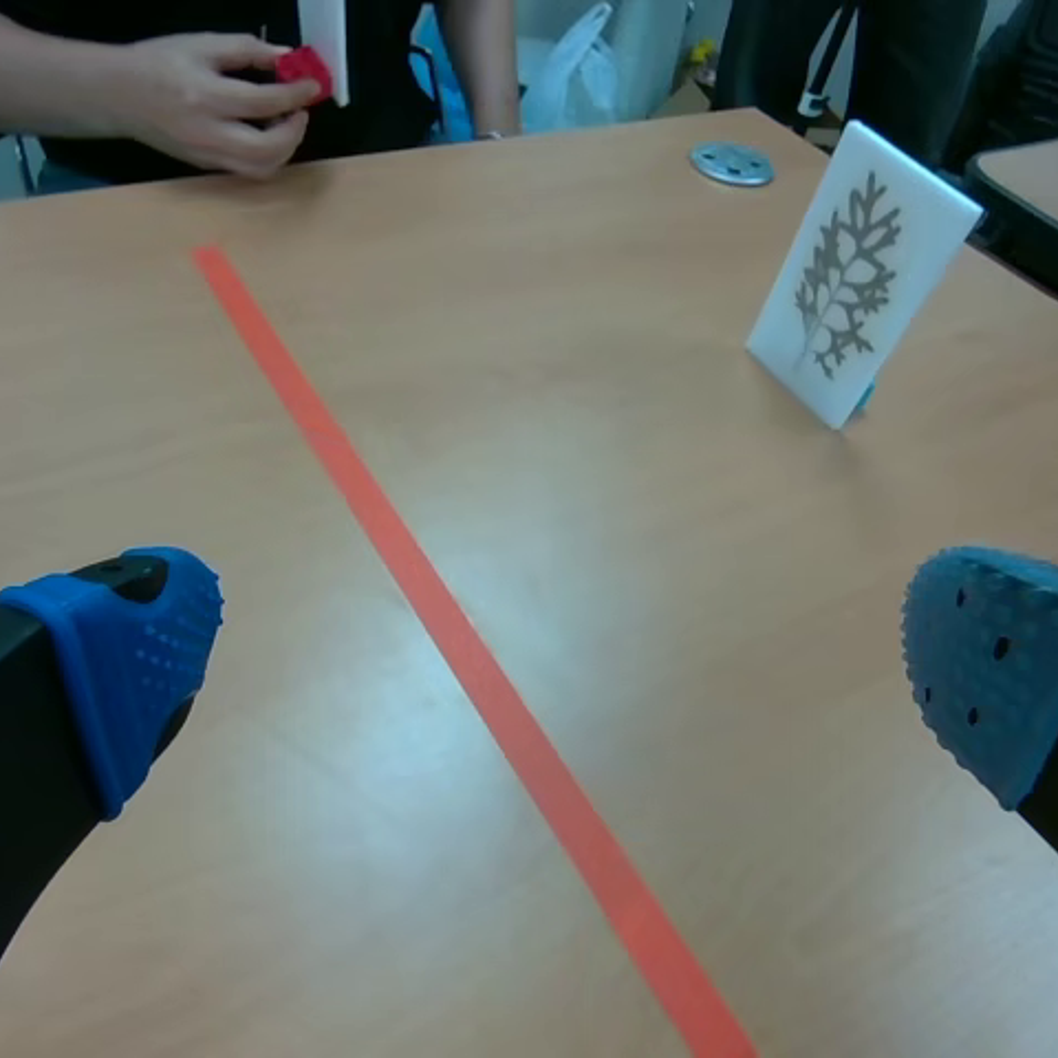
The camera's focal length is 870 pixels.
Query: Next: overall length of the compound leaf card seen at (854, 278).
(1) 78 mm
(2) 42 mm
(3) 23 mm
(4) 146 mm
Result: 4
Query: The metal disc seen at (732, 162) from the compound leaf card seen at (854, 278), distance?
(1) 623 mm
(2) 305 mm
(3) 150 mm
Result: 2
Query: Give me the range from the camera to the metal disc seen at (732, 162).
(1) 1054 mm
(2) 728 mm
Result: 2
